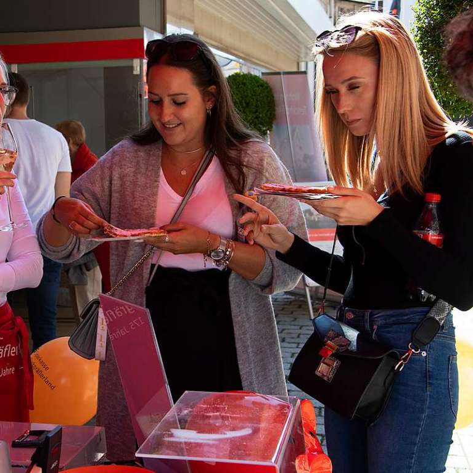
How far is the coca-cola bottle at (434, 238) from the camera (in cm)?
187.9
